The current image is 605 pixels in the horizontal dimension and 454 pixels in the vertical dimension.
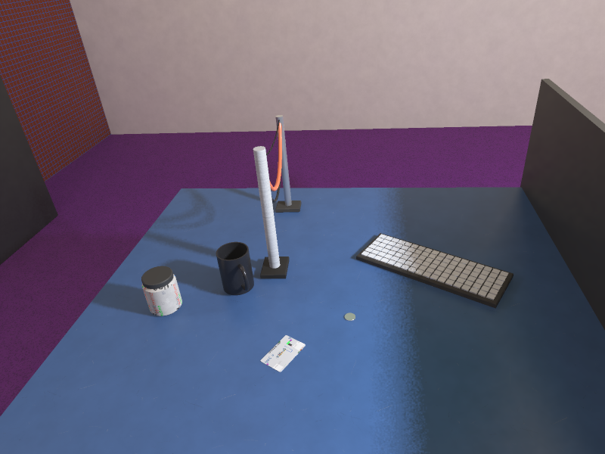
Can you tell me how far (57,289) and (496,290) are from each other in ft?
7.296

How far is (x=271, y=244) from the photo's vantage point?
1128mm

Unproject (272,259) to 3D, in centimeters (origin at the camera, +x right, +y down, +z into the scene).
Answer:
(-7.6, 8.4, 115.3)

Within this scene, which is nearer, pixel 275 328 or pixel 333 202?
pixel 275 328

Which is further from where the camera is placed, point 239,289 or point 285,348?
point 239,289

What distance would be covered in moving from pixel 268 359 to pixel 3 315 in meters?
1.943

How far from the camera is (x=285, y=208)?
56.38 inches

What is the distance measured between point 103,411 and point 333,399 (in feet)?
1.412

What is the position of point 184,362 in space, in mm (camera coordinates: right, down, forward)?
(-244, 280, 939)

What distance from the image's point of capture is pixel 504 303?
1.014 m

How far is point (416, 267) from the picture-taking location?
1.122 meters

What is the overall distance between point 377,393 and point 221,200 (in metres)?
0.911

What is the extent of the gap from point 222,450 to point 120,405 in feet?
0.763

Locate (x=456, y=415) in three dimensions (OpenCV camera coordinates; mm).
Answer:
(268, 327, 788)

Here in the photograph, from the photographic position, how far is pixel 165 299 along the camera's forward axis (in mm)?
1037

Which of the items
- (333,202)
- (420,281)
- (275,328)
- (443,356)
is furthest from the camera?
(333,202)

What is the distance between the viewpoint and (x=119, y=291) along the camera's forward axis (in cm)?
115.6

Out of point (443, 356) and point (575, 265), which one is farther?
point (575, 265)

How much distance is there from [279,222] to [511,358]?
2.458ft

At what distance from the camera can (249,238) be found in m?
1.324

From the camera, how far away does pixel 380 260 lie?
45.53 inches

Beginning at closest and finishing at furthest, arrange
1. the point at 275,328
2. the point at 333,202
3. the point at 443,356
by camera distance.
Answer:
1. the point at 443,356
2. the point at 275,328
3. the point at 333,202

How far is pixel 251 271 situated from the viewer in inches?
43.79
